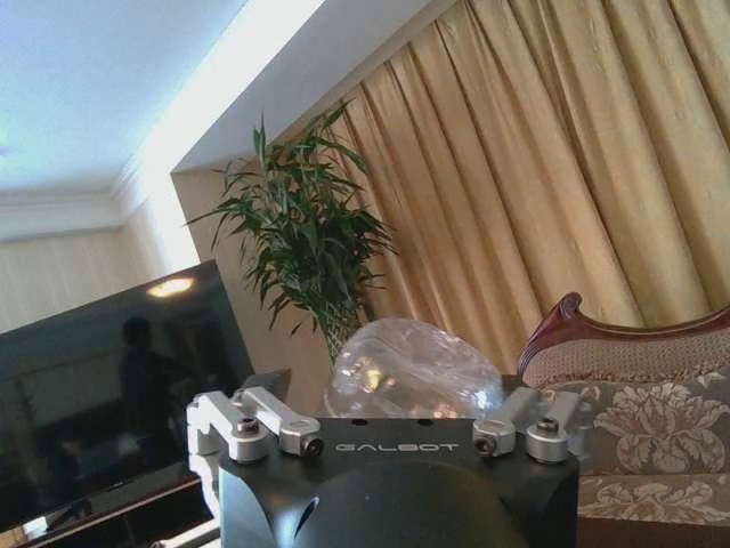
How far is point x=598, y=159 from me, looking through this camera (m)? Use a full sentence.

The camera sees point x=598, y=159 at a depth of 1.94 m.

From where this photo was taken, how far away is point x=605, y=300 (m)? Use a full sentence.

The distance between the lens and point x=605, y=300 is 1.99 m.

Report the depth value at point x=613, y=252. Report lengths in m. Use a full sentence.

The camera sees point x=613, y=252 at a depth of 1.93 m.

